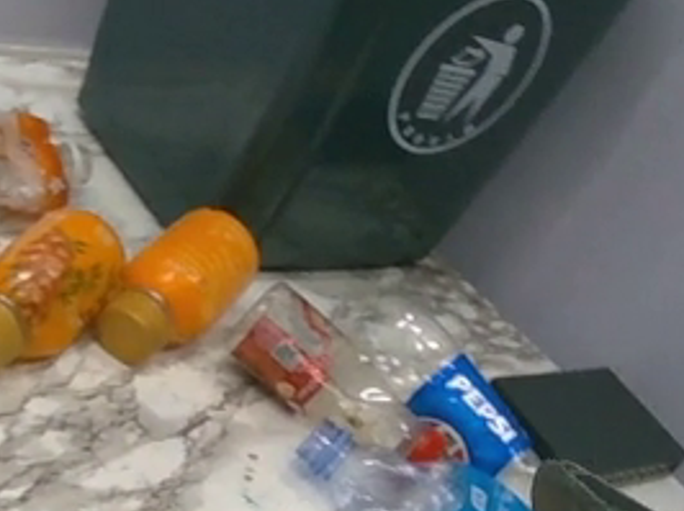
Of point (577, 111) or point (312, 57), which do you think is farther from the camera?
point (577, 111)

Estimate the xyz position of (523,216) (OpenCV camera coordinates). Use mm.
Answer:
(159, -32, 914)

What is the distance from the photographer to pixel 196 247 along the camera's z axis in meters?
0.621

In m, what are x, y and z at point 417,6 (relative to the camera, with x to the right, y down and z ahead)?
(0.044, -0.147, 0.624)

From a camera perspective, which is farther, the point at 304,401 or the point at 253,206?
the point at 253,206

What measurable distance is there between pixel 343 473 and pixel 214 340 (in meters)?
0.133

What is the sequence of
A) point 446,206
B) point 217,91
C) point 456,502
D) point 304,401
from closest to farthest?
1. point 456,502
2. point 304,401
3. point 217,91
4. point 446,206

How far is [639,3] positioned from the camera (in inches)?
33.06

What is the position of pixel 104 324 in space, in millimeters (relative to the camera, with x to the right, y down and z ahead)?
(-140, 41, 584)

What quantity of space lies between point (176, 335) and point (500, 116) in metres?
0.308

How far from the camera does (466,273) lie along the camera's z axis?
0.951 m

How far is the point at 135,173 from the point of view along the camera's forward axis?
29.51 inches

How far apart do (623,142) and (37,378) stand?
52.8 centimetres

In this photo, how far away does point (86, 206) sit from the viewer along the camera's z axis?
0.709 meters

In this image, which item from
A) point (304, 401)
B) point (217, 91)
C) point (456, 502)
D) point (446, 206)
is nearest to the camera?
point (456, 502)

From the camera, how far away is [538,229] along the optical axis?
90.5cm

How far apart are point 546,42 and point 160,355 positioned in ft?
1.134

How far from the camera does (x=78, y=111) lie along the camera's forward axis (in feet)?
2.673

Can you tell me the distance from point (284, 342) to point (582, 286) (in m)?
0.365

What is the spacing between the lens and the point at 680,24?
820 millimetres

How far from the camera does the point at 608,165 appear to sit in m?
0.864

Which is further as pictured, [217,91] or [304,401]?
[217,91]

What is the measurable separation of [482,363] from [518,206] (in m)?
0.172
